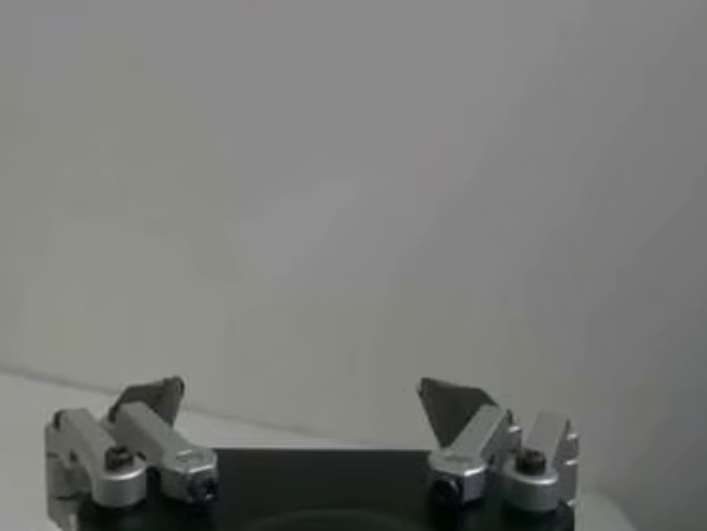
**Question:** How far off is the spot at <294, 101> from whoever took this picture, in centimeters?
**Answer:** 49.9 cm

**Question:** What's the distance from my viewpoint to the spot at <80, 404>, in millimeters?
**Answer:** 514 mm

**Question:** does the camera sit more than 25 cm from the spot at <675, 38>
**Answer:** yes

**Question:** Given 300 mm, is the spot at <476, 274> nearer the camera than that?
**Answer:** no

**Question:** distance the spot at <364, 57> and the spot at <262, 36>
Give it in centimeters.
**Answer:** 8.5 cm

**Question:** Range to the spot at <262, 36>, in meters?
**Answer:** 0.492 m

